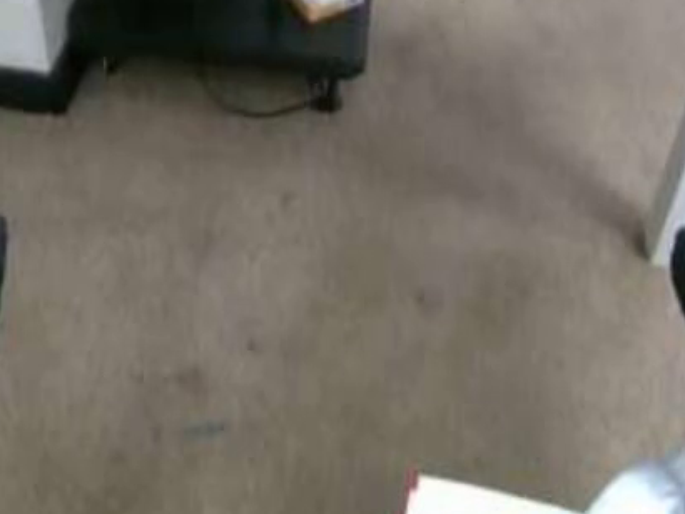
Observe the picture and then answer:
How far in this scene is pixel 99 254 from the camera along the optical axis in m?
0.925

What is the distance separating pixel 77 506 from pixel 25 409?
10.7 cm

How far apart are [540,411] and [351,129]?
39.5cm

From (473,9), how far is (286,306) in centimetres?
58.1

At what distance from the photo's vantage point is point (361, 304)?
91.9cm

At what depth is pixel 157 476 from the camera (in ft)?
2.521

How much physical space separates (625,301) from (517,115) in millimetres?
279

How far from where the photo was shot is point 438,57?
121.4cm

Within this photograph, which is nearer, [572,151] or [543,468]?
[543,468]

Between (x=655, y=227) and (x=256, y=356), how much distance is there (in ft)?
1.573

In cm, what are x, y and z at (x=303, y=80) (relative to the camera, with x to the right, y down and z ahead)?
(-5.8, -18.8, 114.7)

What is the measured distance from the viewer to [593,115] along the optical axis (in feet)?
3.809

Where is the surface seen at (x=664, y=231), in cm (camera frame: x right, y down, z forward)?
(36.1, -2.3, 95.3)

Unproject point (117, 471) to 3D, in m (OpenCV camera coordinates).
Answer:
(-0.216, 0.154, 0.766)

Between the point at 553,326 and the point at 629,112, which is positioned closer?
the point at 553,326

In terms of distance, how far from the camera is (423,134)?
1.105 meters

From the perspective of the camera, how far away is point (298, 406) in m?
0.830

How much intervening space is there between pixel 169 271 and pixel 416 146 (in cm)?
36.3

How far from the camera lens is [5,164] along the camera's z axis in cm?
99.6

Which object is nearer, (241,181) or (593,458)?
(593,458)

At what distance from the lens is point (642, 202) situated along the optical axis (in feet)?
3.471
